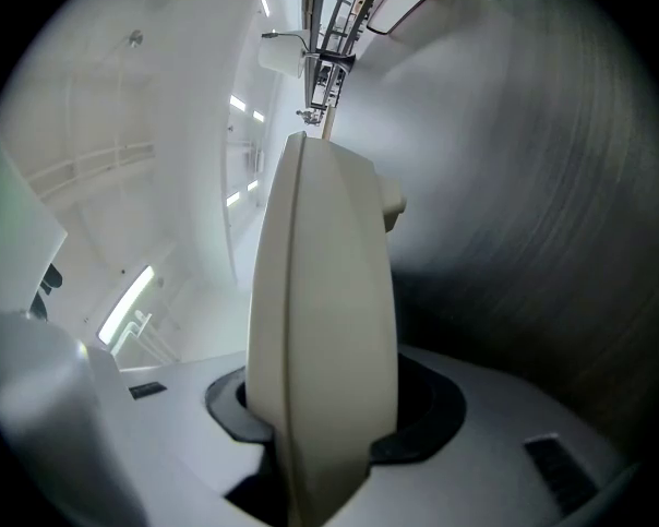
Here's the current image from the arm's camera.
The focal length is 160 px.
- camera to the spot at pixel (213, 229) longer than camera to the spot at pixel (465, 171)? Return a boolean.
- True
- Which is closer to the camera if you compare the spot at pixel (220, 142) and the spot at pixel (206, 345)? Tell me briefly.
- The spot at pixel (220, 142) is closer to the camera.
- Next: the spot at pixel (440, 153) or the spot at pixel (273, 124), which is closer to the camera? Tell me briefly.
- The spot at pixel (440, 153) is nearer the lens.
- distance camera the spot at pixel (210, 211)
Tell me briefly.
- It's about 2.36 meters away.
